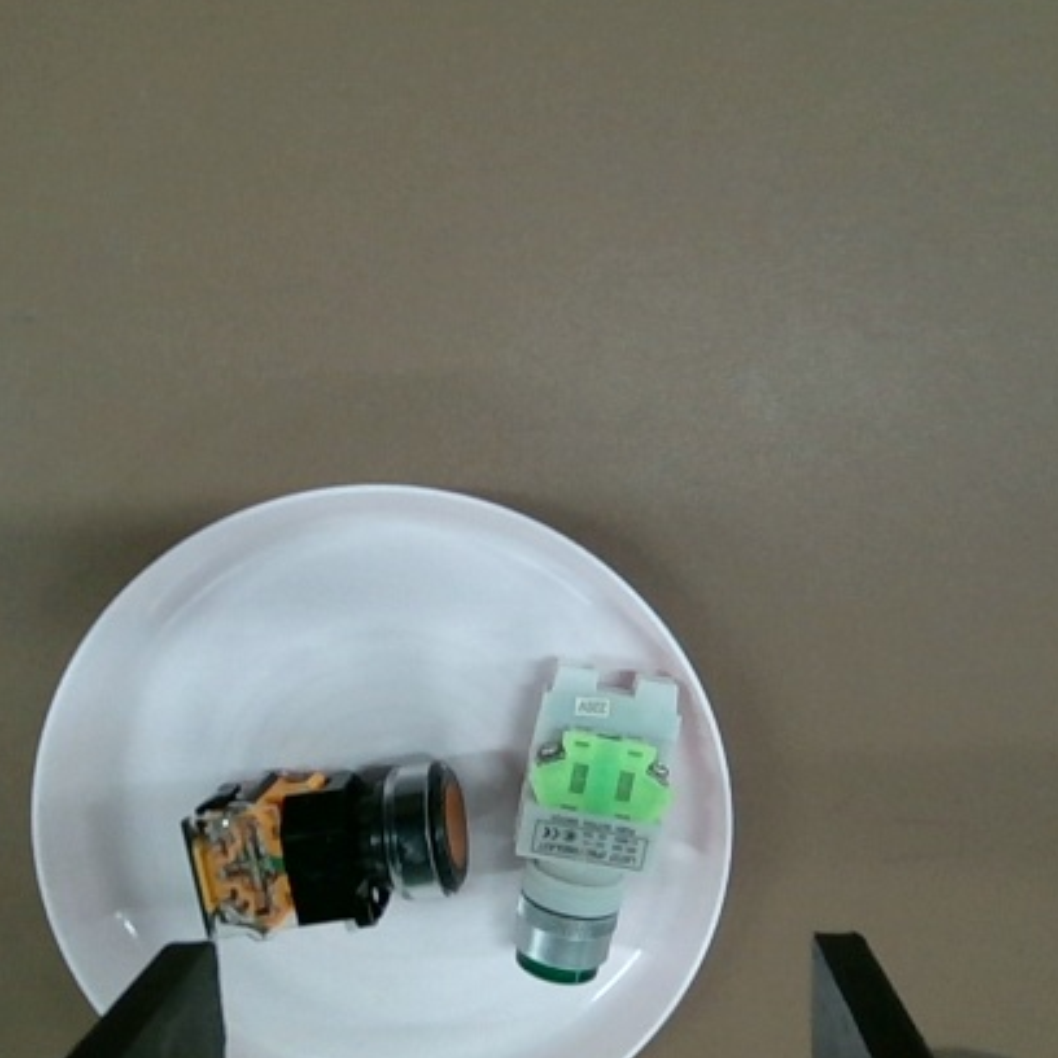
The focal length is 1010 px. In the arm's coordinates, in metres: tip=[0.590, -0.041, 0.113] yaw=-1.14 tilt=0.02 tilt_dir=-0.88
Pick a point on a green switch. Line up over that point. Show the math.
Green switch: pixel (595, 815)
Going straight down, the gripper lands at: (527, 786)
Error right in the picture ≈ 0.017 m
Error up in the picture ≈ -0.008 m
Picture right, in the arm's axes = (cos(yaw), sin(yaw)) = (cos(-1.14), sin(-1.14)) = (0.418, -0.909)
Picture up, in the arm's axes = (-sin(yaw), cos(yaw)) = (0.909, 0.418)
Move = error right * picture right + error up * picture up = 0.017 * (0.418, -0.909) + (-0.008) * (0.909, 0.418) = (0.000, -0.019) m
New position = tip + move = (0.590, -0.041) + (0.000, -0.019) = (0.590, -0.060) m
Distance to move = sqrt(0.000^2 + (-0.019)^2) = 0.019 m
Already lined up (within 0.02 m)? 0.019 < 0.02, so yes
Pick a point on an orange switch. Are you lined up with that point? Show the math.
Orange switch: pixel (320, 849)
Going straight down, the gripper lands at: (527, 786)
Error right in the picture ≈ -0.051 m
Error up in the picture ≈ -0.014 m
Picture right, in the arm's axes = (cos(yaw), sin(yaw)) = (cos(-1.14), sin(-1.14)) = (0.418, -0.909)
Picture up, in the arm's axes = (-sin(yaw), cos(yaw)) = (0.909, 0.418)
Move = error right * picture right + error up * picture up = -0.051 * (0.418, -0.909) + (-0.014) * (0.909, 0.418) = (-0.034, 0.041) m
New position = tip + move = (0.590, -0.041) + (-0.034, 0.041) = (0.556, 0.000) m
Distance to move = sqrt((-0.034)^2 + 0.041^2) = 0.053 m
Lined up (within 0.02 m)? 0.053 >= 0.02, so no
